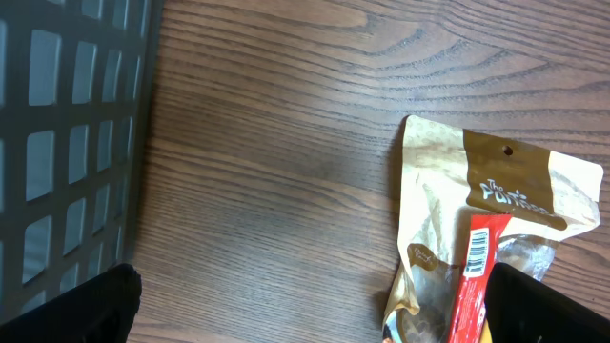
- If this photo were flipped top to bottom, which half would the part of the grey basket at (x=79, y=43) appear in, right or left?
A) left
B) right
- A)
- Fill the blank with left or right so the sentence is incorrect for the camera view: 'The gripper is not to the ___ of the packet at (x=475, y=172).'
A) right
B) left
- B)
